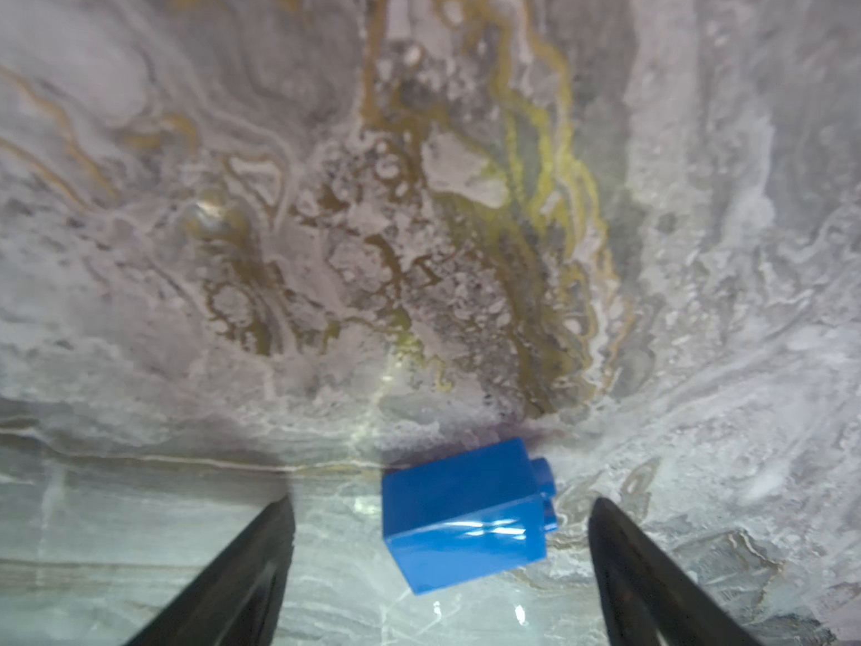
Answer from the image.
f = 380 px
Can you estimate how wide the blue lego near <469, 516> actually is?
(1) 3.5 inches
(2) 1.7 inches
(2) 1.7 inches
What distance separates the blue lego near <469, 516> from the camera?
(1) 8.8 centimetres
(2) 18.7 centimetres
(1) 8.8 centimetres
